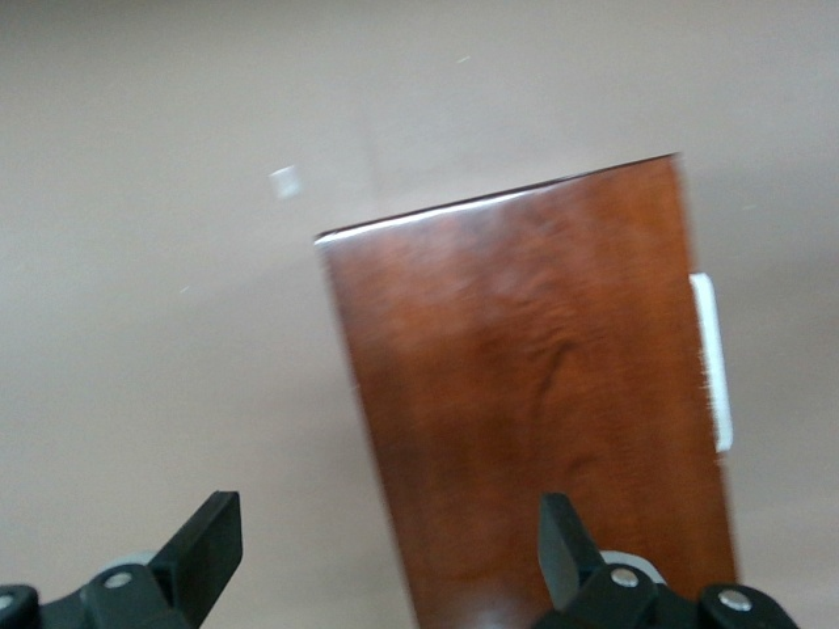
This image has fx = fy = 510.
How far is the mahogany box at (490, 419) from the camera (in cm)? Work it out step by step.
Real span ~ 24.8 cm
Opposite edges: (373, 447), (702, 371)
Apparent span = sqrt((702 - 373)**2 + (447 - 371)**2) = 338 px
Distance from the camera = focal length * real span / apparent span = 510 * 24.8 / 338 = 37.4 cm
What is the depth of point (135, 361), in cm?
57.8
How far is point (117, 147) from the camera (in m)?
0.545
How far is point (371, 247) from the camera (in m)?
0.357
